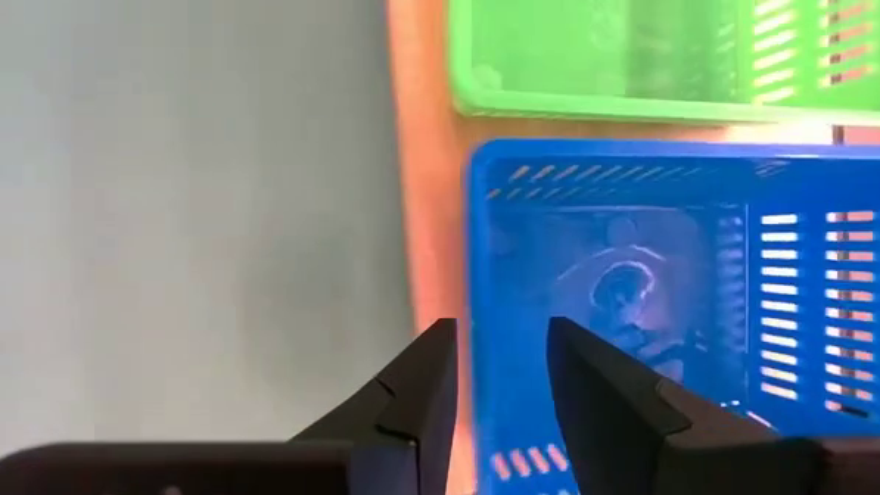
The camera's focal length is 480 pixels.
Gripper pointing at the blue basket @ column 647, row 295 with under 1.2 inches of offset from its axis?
No
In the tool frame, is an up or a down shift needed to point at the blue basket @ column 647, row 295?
Down
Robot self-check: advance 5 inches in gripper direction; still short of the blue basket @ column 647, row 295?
No
